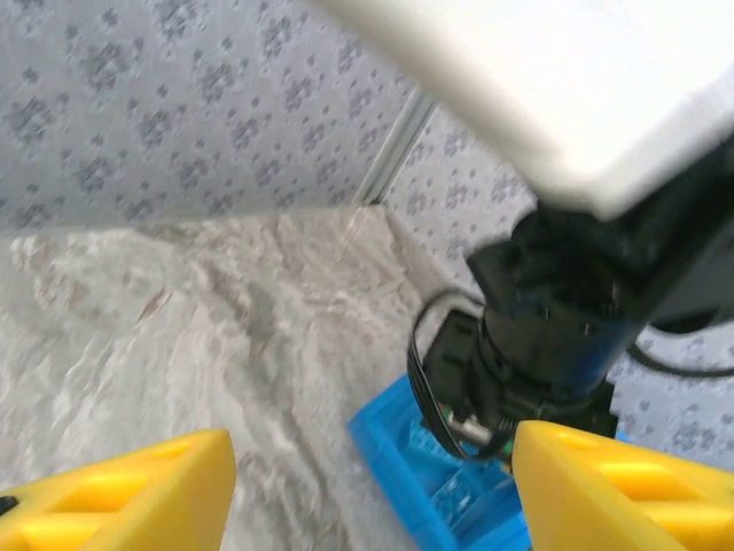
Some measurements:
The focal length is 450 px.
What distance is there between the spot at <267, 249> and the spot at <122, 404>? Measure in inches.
The spot at <122, 404> lies at a distance from the spot at <267, 249> of about 10.7 inches.
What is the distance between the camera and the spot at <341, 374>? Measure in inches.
The camera sees the spot at <341, 374> at a depth of 19.9 inches.
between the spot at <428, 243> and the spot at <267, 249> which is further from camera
Measured from the camera, the farther of the spot at <428, 243> and the spot at <267, 249> is the spot at <428, 243>.
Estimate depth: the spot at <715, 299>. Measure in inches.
The spot at <715, 299> is at a depth of 5.0 inches.
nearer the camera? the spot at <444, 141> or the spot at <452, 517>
Between the spot at <444, 141> and the spot at <452, 517>, the one more in the foreground is the spot at <452, 517>.
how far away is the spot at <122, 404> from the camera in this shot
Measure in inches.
From the lens, the spot at <122, 404> is about 14.9 inches away.
